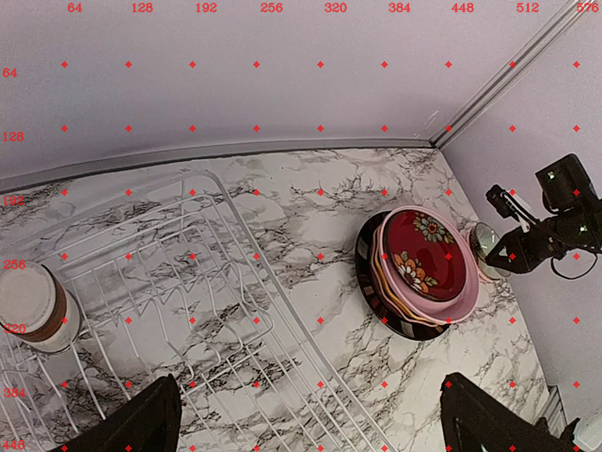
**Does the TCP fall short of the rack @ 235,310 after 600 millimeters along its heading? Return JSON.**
{"answer": false}

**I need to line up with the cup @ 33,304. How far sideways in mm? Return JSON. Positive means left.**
{"left_mm": 230}

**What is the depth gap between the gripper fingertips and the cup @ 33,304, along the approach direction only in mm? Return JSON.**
{"answer_mm": 88}

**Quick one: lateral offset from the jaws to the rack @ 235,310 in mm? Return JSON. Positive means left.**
{"left_mm": 90}

